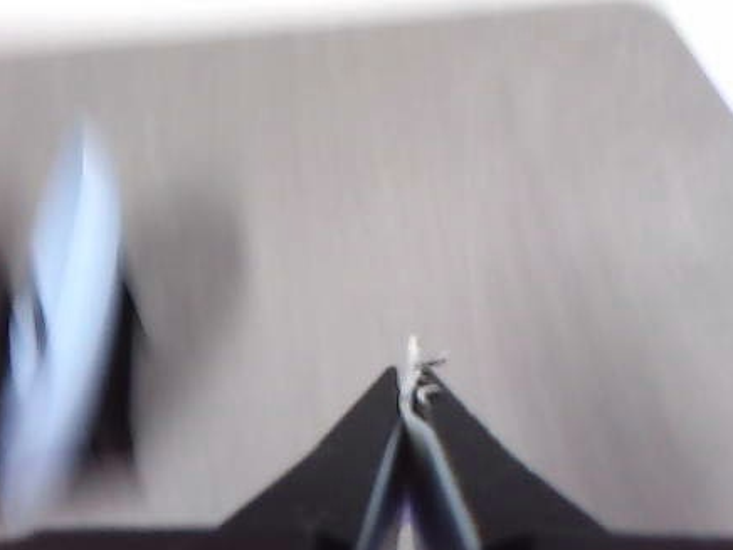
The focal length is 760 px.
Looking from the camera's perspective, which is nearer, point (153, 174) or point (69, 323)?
point (69, 323)

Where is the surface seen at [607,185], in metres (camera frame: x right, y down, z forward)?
(0.209, -0.077, 0.643)

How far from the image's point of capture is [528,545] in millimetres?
60

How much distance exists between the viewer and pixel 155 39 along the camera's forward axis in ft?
2.48

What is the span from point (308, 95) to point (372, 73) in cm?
7.0

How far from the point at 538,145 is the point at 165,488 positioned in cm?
41.9

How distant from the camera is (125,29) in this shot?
76.3cm

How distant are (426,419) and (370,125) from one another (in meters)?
0.60

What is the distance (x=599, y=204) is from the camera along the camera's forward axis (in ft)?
2.07

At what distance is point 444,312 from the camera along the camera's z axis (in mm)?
565

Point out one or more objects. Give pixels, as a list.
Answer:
- blue plate [58, 327]

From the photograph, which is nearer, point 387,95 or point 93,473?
point 93,473

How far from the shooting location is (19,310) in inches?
19.46

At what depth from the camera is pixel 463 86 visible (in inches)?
28.43

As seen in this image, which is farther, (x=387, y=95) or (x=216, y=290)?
(x=387, y=95)

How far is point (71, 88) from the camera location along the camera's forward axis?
0.71 m

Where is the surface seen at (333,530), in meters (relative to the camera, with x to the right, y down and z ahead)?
(-0.003, 0.025, 0.077)
